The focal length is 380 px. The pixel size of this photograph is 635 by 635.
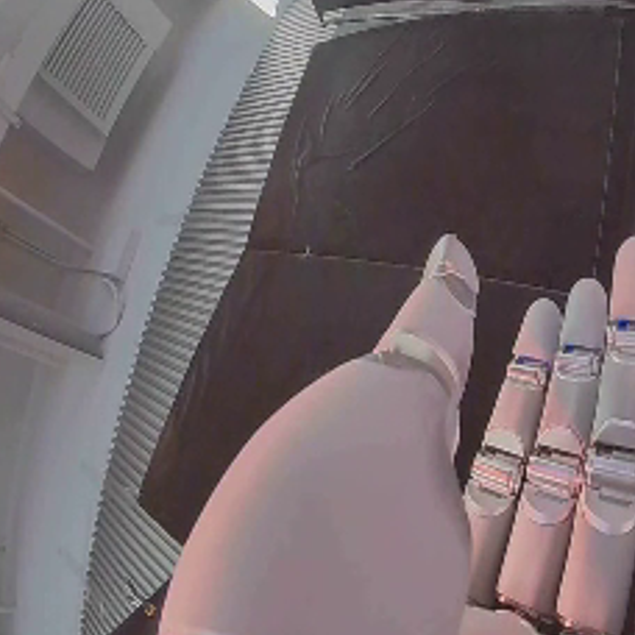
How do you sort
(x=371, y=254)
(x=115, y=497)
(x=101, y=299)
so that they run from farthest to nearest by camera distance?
(x=101, y=299) → (x=115, y=497) → (x=371, y=254)

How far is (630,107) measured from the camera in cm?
64.8

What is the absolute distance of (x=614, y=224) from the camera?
60.7 centimetres

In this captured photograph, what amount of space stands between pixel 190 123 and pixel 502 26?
1.446 m

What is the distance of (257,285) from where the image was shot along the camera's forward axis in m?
1.186

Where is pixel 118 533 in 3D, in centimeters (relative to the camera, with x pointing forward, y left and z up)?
(134.1, 83.6, -64.1)

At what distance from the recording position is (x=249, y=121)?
1.593 meters

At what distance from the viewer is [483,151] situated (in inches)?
33.64

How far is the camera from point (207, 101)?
1.827 meters

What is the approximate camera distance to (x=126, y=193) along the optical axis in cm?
180.6

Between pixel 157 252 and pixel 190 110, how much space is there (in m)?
0.613

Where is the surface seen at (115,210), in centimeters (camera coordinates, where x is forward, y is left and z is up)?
(180.2, 102.2, 44.2)

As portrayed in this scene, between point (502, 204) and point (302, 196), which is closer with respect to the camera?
point (502, 204)

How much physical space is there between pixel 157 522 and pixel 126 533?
0.284 metres

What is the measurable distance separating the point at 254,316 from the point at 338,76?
29.25 inches

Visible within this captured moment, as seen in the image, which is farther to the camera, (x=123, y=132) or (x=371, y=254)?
(x=123, y=132)

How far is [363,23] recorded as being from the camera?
134.5cm

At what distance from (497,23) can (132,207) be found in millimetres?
1665

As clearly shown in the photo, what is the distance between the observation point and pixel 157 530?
1191 millimetres

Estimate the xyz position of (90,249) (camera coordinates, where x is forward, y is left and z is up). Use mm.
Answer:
(1793, 1156, 298)

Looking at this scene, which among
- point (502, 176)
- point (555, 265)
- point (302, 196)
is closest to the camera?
point (555, 265)

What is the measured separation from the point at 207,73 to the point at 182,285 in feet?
3.241
